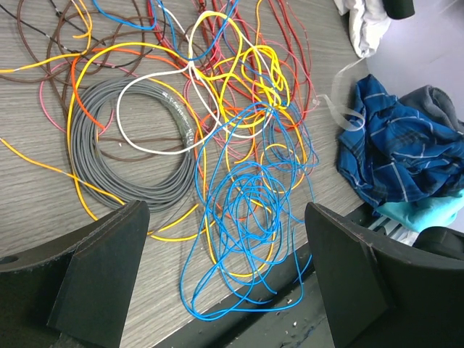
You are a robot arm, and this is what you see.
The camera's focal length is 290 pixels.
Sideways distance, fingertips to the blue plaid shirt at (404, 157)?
right: 298 millimetres
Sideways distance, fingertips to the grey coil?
left: 105 millimetres
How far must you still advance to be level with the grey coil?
~64 millimetres
